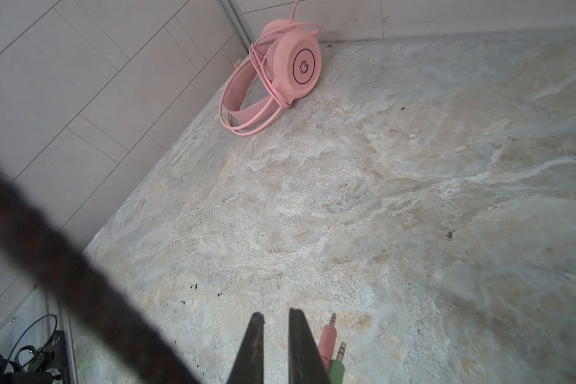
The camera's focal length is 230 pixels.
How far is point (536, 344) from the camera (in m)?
0.172
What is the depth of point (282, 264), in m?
0.296
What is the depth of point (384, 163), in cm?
29.9
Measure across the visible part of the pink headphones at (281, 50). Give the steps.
Actual size: about 13.5 cm
Edges: (260, 35), (318, 77)
Size in pixels = sqrt((318 - 260)^2 + (77 - 35)^2) = 72 px
